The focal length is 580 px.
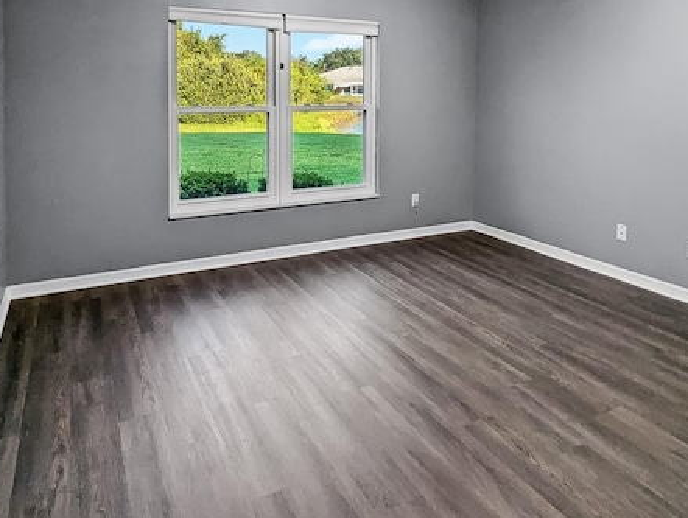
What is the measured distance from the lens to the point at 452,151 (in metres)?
5.80

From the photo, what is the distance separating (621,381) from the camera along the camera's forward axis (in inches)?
112

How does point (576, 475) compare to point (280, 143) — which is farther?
point (280, 143)

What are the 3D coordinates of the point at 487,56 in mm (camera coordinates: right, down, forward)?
(1382, -1951, 5621)

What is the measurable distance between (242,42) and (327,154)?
1222 mm

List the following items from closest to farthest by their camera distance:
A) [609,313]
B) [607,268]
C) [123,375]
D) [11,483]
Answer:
[11,483] → [123,375] → [609,313] → [607,268]

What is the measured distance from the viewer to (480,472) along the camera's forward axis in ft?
6.97

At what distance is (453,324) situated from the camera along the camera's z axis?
11.7 feet

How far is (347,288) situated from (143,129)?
1914mm

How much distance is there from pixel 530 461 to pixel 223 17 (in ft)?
12.5

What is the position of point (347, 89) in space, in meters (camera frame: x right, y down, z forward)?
(0.03, -1.53, 5.24)

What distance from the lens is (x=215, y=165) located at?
4730 millimetres

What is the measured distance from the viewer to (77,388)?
2.70 m

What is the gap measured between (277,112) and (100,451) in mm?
3294

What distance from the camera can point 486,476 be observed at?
210 centimetres

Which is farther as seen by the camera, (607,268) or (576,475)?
(607,268)

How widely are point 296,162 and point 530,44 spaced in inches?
90.0

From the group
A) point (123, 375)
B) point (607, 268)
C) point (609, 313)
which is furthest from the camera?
point (607, 268)

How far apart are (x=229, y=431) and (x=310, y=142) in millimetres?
3294

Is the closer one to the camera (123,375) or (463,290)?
(123,375)

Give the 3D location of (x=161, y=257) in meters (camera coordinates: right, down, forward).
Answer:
(-1.43, -0.01, 4.48)

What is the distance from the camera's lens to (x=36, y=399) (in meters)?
2.59

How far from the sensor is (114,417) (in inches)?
96.6
